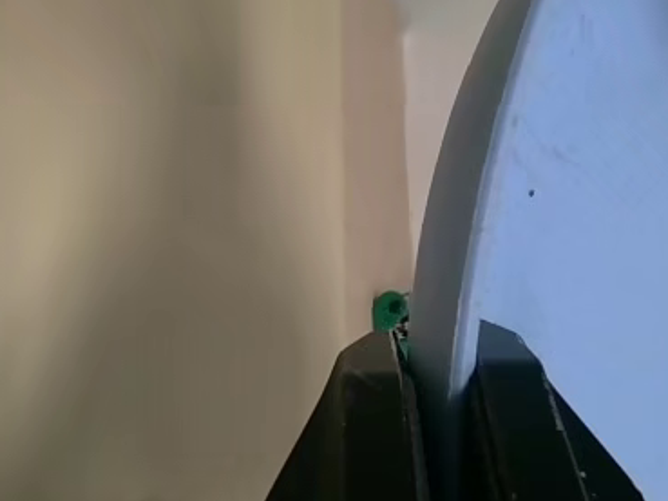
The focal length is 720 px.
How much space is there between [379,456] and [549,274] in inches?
2.64

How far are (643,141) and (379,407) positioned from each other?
0.097 metres

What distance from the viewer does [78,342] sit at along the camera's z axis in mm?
228

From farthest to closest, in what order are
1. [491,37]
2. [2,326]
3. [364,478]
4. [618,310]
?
1. [2,326]
2. [618,310]
3. [491,37]
4. [364,478]

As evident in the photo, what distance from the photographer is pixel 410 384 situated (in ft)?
0.246

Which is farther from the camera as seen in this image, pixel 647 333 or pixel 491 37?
pixel 647 333

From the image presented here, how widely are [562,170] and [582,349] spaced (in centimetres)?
3.2

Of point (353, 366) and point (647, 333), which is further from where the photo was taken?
point (647, 333)

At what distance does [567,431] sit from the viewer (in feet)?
0.223

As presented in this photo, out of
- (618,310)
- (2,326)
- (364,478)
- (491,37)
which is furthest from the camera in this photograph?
(2,326)

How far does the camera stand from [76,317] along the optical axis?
0.229 meters

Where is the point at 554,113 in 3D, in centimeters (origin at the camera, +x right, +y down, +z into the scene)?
(3.7, -2.3, 12.2)

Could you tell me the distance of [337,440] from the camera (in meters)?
0.066

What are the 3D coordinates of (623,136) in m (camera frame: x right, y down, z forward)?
(0.054, -0.021, 0.135)

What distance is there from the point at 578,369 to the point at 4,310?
0.157 metres

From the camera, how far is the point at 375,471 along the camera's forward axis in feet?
0.206

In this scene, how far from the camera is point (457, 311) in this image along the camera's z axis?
7.2 cm

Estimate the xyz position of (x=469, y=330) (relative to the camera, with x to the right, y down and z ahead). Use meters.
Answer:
(0.014, 0.008, 0.072)

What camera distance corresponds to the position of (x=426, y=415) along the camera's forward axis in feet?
0.245

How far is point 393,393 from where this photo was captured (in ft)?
0.234

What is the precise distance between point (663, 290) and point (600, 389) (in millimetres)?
29

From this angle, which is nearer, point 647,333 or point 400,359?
point 400,359
